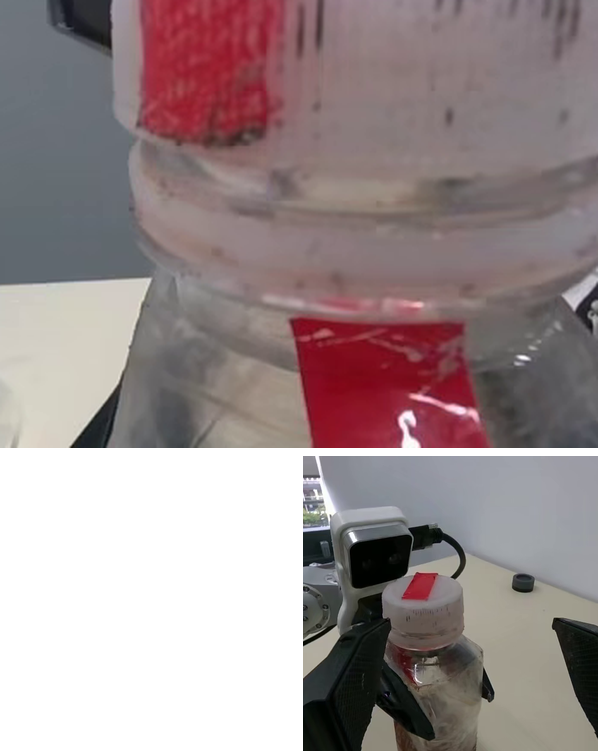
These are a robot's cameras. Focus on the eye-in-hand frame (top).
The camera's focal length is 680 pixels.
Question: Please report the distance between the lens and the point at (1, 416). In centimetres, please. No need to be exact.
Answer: ~35 centimetres.

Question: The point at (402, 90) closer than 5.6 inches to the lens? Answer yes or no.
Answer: Yes.

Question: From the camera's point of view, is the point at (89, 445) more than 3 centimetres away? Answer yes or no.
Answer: Yes.

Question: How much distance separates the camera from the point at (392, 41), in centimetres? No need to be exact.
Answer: ~6 centimetres.

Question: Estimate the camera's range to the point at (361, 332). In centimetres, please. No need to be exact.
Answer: ~6 centimetres.

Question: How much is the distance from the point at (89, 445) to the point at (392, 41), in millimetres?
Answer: ~50 millimetres.

